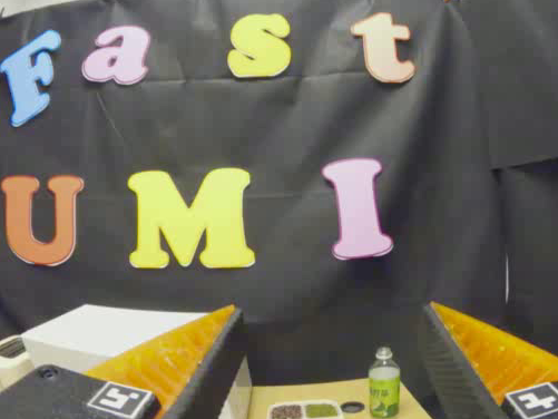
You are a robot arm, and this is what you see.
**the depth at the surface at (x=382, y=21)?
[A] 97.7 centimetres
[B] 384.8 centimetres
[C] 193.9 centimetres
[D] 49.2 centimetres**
A

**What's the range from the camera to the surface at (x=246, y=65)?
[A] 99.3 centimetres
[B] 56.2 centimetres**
A

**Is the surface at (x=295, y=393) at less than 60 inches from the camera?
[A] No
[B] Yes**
B

